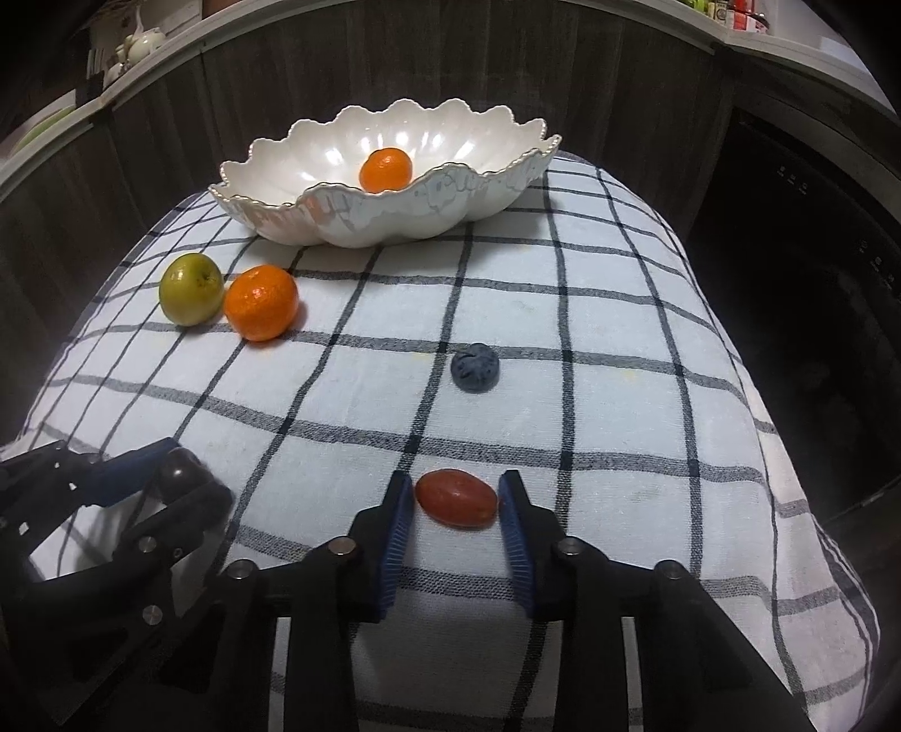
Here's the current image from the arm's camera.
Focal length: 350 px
Q1. Which side edge of the image, left or right, would the tangerine @ (261, 303) reach if pushed sideways along the longest route out?
Options: left | right
A1. right

Q2. Measuring how far the dark round fruit @ (477, 364) is from the tangerine @ (261, 303), with the tape's end hooked on the dark round fruit @ (477, 364), which way does the tape run across the photo: left or right?
Options: right | left
A2. left

